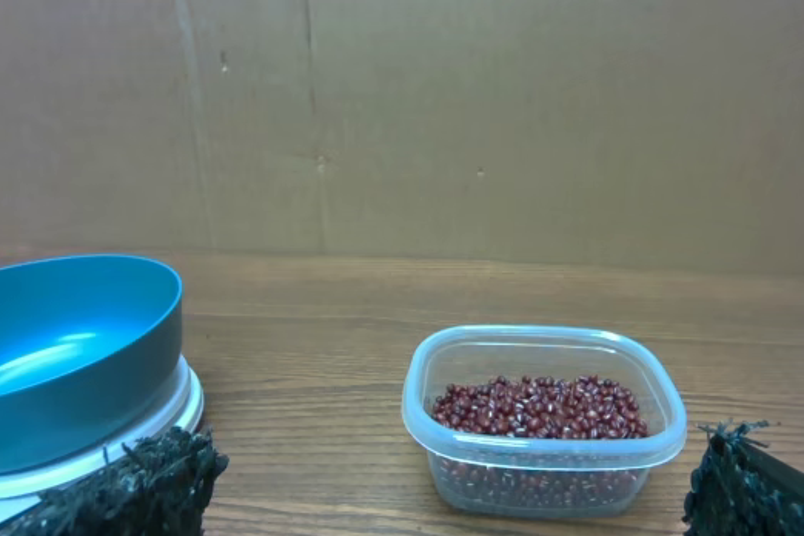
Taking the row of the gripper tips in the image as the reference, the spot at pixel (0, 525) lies below it.
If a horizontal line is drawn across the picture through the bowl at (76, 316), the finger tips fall below it.
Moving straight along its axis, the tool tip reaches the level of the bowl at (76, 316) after 25 cm.
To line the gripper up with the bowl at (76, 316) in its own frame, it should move 29 cm left and 11 cm down.
